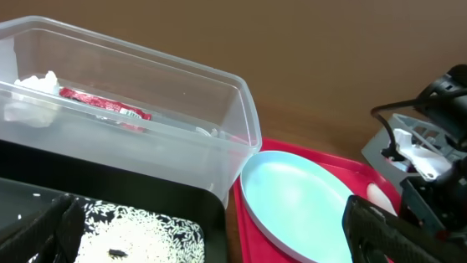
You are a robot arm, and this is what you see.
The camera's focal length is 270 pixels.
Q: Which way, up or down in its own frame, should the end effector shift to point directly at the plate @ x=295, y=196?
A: Down.
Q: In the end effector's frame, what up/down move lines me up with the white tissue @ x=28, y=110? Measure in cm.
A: Down 3.2 centimeters.
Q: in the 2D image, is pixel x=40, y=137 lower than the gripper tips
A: No.
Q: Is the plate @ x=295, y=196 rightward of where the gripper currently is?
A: Yes.
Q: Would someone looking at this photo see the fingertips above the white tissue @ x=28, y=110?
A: No.
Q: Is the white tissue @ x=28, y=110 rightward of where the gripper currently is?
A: No.
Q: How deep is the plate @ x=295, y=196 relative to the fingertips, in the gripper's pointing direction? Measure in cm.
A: ~21.6 centimeters.
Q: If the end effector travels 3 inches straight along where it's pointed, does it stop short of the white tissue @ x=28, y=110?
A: Yes.
